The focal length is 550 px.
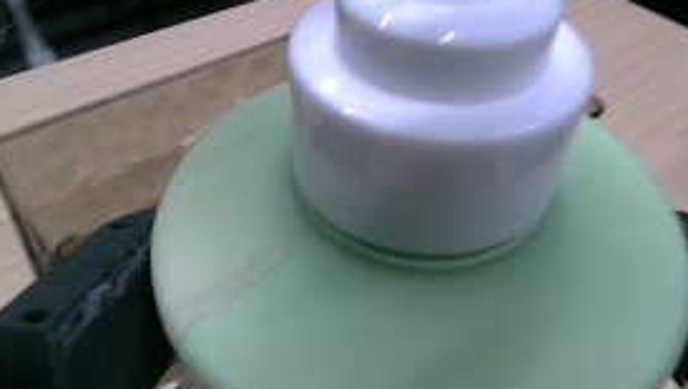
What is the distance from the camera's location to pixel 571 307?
0.062 meters

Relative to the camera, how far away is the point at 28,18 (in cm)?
149.8

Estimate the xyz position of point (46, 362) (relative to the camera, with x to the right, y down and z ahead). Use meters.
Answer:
(-0.034, 0.019, 0.062)

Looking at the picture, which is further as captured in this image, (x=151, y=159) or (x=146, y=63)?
(x=146, y=63)

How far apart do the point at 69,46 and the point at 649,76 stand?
1.646 m

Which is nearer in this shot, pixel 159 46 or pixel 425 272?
pixel 425 272

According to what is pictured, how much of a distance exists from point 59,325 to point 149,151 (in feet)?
0.853

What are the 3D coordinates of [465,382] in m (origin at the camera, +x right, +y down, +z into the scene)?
(0.013, 0.020, 0.057)

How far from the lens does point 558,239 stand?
0.221ft

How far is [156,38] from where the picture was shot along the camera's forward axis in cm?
47.0

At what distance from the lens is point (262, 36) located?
47.1 centimetres

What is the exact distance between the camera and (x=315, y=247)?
6.6cm

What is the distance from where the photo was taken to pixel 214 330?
61 millimetres

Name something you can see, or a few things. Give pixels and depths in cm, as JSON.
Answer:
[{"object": "pale green plastic pump bottle", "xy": [423, 319], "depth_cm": 6.0}]

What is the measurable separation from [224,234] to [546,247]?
4.0cm

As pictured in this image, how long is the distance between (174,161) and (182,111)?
3.3 centimetres

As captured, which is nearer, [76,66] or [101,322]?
[101,322]

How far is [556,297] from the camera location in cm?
6.3
